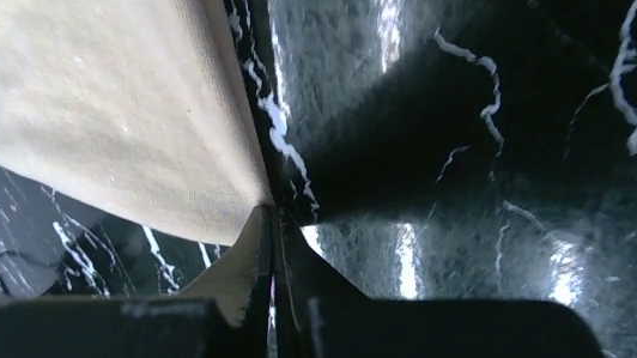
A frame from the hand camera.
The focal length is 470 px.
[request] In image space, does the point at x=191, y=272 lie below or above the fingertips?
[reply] Below
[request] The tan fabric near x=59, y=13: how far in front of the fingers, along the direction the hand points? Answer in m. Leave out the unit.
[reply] 0.047
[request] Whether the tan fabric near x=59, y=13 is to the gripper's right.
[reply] No
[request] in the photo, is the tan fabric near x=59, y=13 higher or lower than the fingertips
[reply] Higher
